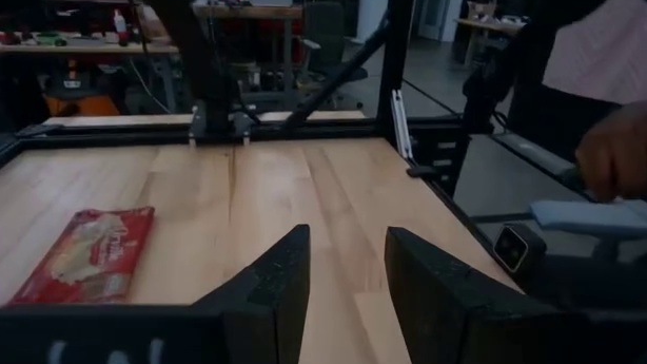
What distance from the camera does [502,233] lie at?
1.344ft

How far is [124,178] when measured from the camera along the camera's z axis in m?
0.55

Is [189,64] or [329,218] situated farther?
[189,64]

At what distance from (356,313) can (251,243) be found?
0.534 feet

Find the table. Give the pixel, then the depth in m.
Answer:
[193, 233], 0.444 m

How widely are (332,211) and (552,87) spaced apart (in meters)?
2.60

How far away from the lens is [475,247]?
0.45 meters

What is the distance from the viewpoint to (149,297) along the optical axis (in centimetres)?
34.9

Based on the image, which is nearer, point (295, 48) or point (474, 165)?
point (474, 165)

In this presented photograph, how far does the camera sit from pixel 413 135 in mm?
769

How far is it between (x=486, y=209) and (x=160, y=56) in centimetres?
270.1

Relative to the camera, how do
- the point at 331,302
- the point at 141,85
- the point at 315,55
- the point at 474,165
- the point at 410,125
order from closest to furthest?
1. the point at 331,302
2. the point at 410,125
3. the point at 474,165
4. the point at 141,85
5. the point at 315,55

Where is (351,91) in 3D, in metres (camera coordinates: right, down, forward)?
(0.297, -0.966, 3.646)

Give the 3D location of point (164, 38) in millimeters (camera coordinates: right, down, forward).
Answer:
(-1248, -1128, 2663)

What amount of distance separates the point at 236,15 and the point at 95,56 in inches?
45.14

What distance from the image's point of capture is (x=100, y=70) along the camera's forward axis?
105.08 inches

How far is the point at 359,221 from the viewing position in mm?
486

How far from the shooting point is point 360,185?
57.5 centimetres
